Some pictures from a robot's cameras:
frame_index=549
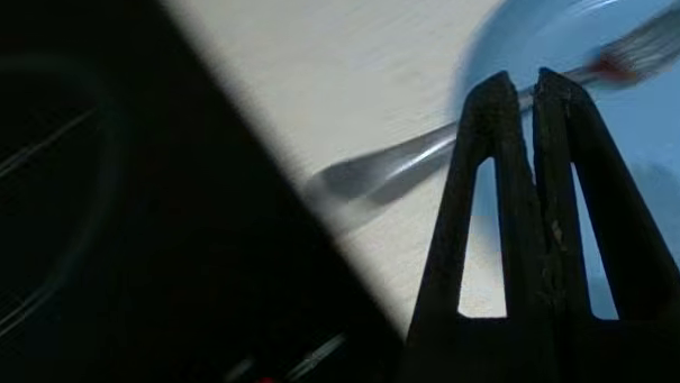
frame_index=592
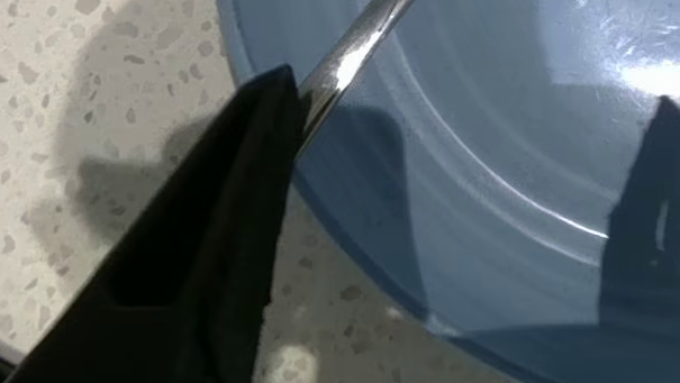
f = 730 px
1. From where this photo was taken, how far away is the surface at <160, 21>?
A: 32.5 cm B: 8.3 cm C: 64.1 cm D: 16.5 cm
D
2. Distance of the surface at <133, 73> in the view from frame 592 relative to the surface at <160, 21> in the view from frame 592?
1.3 cm
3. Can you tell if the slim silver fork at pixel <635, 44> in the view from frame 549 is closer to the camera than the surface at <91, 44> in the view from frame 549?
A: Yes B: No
A
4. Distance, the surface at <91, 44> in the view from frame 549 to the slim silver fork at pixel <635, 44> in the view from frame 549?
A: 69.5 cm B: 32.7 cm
B
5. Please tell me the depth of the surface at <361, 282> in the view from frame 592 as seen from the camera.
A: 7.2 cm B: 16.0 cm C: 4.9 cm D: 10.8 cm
B
